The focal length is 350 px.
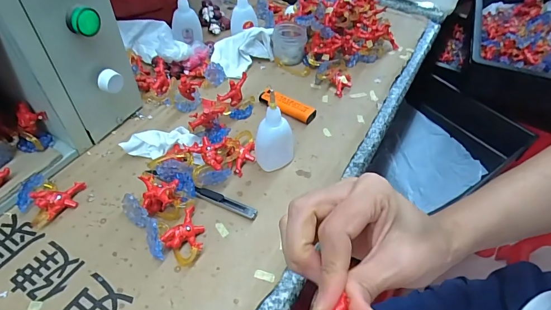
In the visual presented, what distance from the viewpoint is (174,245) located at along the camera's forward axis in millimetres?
333

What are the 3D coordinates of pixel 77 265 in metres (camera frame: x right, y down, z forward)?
(-0.185, 0.103, 0.330)

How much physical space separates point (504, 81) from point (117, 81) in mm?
740

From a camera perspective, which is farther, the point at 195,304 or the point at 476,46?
the point at 476,46

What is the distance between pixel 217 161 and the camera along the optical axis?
1.270ft

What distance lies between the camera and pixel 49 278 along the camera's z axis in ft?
1.050

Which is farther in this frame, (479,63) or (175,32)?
(479,63)

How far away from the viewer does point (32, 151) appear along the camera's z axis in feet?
1.322

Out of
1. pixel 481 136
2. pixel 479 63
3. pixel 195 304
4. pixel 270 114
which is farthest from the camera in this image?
pixel 481 136

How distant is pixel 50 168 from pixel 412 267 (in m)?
0.382

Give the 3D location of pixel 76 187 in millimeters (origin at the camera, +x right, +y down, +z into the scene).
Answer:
(-215, 35, 381)

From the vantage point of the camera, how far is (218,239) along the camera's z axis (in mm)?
349

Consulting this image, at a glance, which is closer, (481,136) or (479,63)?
(479,63)

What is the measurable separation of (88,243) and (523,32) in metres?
0.976

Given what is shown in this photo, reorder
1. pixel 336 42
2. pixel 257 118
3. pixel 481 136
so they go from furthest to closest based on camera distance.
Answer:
pixel 481 136
pixel 336 42
pixel 257 118

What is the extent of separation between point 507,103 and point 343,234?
0.774 metres

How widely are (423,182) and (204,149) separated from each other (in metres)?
0.516

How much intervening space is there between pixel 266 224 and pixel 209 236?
0.191 ft

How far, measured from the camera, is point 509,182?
1.012 feet

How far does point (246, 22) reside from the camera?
0.576 m

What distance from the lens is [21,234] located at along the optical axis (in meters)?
0.351

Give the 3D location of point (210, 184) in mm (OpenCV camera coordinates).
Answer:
(-73, 33, 396)

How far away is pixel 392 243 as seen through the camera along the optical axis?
0.207 m
